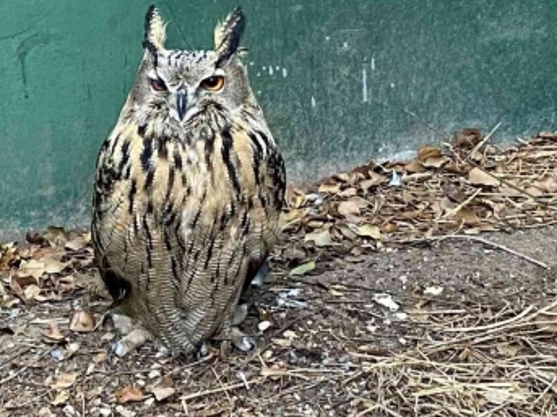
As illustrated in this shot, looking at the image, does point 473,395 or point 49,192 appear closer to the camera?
point 473,395

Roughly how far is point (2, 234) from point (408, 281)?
1.51m

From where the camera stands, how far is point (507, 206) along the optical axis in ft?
14.6

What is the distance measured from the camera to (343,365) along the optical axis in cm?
356

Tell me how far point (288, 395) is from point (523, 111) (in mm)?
2034

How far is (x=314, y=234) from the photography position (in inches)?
169

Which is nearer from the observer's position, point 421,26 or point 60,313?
point 60,313

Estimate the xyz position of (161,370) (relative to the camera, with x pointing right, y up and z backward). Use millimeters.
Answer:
(-365, -508, -3565)

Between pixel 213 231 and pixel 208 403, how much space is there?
535 millimetres

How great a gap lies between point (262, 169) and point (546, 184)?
1663mm

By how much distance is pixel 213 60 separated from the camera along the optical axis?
10.4 feet

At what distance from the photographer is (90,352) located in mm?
3614

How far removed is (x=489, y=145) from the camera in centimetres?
489

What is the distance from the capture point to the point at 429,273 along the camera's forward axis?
158 inches

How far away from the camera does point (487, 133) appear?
16.0ft

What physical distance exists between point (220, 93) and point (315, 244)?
1.14 metres

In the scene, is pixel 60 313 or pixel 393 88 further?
pixel 393 88

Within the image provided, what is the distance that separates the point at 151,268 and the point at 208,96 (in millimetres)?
575

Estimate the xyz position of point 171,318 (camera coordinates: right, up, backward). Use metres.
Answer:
(-0.33, -0.34, -3.54)

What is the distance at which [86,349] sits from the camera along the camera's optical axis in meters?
3.63

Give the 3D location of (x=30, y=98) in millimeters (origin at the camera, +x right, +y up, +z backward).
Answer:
(-895, 398, -4055)
